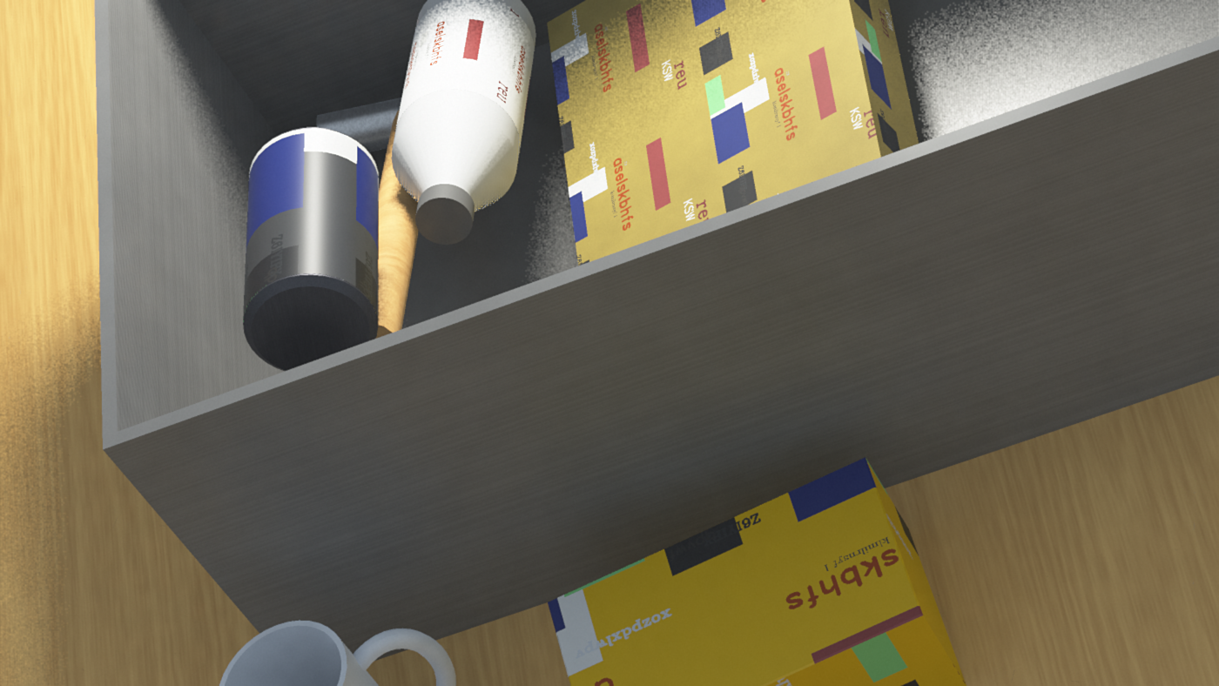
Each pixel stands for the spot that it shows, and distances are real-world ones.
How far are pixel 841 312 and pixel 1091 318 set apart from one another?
0.124m

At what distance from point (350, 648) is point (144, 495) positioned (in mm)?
166

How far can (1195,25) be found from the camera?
2.058 m

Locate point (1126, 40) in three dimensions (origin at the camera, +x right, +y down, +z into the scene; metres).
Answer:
(0.276, -0.161, 2.072)

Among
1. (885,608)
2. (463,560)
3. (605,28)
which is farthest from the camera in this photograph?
(605,28)

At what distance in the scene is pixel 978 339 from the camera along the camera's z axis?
1880 mm

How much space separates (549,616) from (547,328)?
213 millimetres

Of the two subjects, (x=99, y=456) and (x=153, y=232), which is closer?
(x=153, y=232)

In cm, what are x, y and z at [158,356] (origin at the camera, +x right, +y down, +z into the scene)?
(-22.9, 0.7, 196.8)

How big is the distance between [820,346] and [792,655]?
151 mm

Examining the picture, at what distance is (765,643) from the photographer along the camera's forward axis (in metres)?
1.846

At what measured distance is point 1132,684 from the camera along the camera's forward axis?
6.006 ft

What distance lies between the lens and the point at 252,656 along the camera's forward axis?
1920 millimetres

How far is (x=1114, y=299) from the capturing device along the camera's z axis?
1.868 m

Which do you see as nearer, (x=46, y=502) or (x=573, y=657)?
(x=573, y=657)

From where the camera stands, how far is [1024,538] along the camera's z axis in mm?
1906

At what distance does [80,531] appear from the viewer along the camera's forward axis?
216.6 cm
